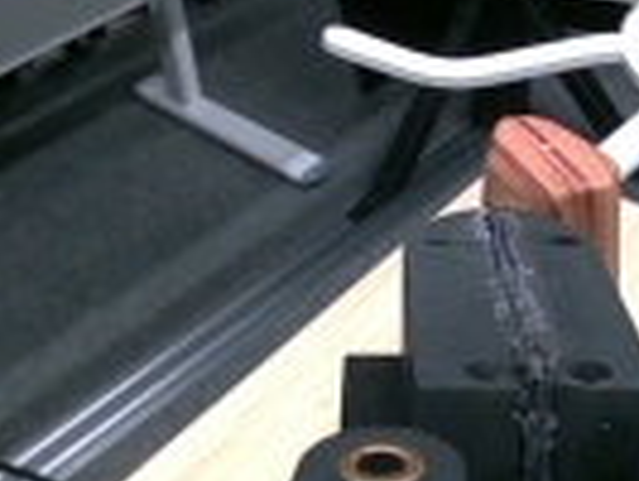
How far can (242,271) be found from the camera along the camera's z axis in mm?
1743

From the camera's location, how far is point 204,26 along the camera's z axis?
238.6 cm

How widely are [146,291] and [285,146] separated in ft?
1.289

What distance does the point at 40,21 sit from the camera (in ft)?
6.102

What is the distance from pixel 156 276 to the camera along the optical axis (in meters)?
1.754

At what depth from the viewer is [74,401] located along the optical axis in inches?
61.73

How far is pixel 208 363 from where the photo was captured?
1597 mm

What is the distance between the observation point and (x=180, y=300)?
1.707 m

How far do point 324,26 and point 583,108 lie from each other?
0.818m

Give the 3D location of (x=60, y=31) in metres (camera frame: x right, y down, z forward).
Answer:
(-0.459, -0.374, 1.902)

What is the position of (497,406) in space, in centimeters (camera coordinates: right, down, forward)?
(1.4, 1.3, 8.0)

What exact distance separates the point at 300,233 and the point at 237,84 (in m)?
0.514

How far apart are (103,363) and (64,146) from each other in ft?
1.997

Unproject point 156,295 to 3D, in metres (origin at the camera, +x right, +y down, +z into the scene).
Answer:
(-0.261, 0.089, 1.720)

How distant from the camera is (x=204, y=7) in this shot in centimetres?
245.2

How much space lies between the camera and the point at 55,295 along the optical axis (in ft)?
5.741
